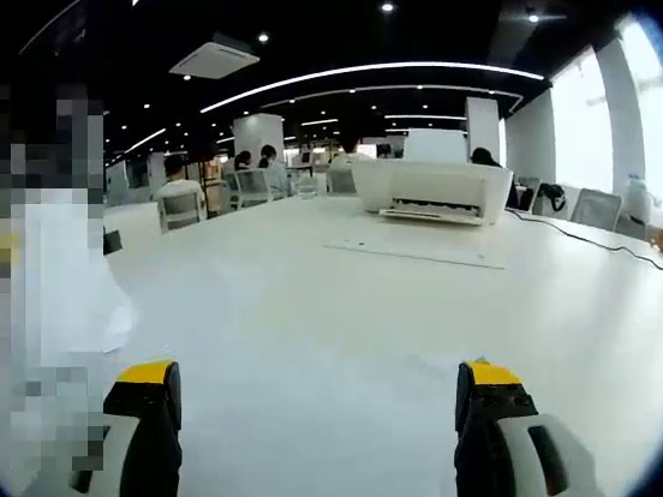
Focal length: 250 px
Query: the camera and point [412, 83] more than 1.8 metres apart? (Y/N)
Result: Y.
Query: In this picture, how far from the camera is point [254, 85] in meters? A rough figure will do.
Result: 3.72 metres.
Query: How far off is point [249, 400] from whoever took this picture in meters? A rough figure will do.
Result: 0.13 metres.
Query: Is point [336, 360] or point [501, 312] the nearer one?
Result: Point [336, 360].
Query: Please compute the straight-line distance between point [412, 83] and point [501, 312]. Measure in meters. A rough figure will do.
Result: 5.24 metres.
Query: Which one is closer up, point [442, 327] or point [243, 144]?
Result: Point [442, 327].
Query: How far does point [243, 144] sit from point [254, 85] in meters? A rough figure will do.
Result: 1.83 metres.
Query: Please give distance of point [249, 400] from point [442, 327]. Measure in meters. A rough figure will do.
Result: 0.16 metres.
